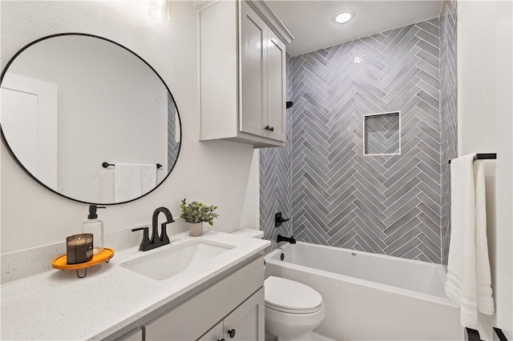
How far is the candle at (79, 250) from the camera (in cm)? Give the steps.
Edge pixels: (79, 233), (79, 263)
True size ≈ 11.0 cm
Apparent size = 263 - 233 = 30 px
Focal length ≈ 230 px
Depth = focal length · true size / apparent size = 230 · 11.0 / 30 = 84.3 cm
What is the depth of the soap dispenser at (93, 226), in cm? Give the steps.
Edge pixels: (95, 204), (93, 254)
True size ≈ 20.7 cm
Apparent size = √((95 - 93)² + (254 - 204)²) = 50 px
Depth = focal length · true size / apparent size = 230 · 20.7 / 50 = 95.2 cm
